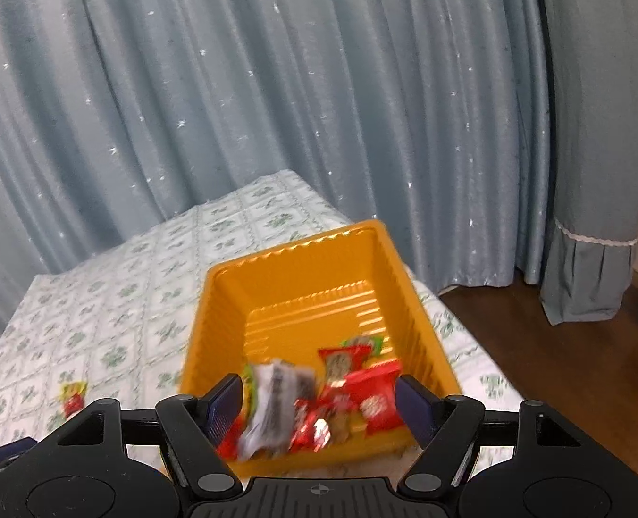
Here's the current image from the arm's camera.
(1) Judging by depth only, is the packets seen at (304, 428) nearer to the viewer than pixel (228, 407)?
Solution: no
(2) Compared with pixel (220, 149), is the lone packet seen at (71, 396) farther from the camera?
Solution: no
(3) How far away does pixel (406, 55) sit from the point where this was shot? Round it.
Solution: Its depth is about 0.84m.
